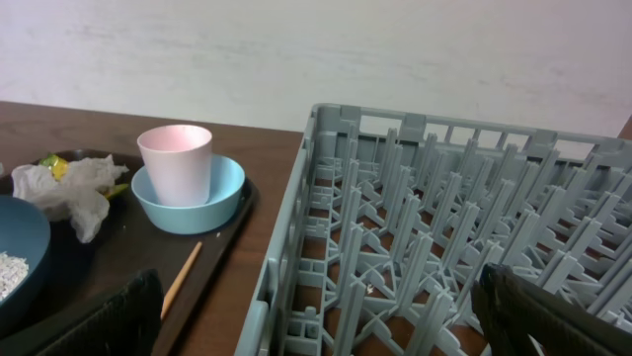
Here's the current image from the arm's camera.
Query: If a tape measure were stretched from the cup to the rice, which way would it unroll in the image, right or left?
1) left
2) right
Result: 1) left
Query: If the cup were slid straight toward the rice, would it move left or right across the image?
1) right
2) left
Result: 2) left
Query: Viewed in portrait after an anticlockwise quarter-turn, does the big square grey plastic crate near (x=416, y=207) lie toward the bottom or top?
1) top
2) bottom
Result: 1) top
